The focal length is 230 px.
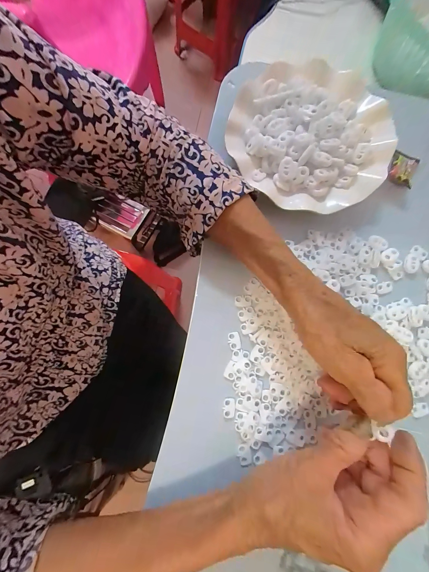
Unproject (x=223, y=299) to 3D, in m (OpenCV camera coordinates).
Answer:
(0.010, 0.015, 0.257)

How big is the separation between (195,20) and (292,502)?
2.414 m

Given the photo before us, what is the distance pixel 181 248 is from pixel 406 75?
0.802 meters

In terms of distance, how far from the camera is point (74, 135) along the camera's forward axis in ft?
0.582

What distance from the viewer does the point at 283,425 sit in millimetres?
236

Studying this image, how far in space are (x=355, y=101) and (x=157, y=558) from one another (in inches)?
18.69

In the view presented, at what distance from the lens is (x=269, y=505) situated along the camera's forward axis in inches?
6.35

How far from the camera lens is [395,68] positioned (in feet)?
1.199

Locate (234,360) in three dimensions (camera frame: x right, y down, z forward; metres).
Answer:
(0.020, 0.078, 0.245)

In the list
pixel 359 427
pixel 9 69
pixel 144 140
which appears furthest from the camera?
pixel 144 140

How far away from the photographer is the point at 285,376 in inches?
9.46

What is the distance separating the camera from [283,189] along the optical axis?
0.259m

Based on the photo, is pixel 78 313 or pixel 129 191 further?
pixel 78 313

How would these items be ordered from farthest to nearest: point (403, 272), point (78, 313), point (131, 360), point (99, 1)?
point (99, 1)
point (131, 360)
point (78, 313)
point (403, 272)

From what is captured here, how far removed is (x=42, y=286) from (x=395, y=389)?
317mm

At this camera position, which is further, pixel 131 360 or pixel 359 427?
pixel 131 360

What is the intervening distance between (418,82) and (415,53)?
0.048 metres

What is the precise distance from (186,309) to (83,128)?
846 millimetres

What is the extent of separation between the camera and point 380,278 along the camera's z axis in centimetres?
26.4

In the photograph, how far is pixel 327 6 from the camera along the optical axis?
1.466 ft

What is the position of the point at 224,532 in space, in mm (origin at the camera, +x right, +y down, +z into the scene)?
(7, 175, 167)

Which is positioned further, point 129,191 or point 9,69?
point 129,191

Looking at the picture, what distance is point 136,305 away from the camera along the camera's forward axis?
1.292 feet
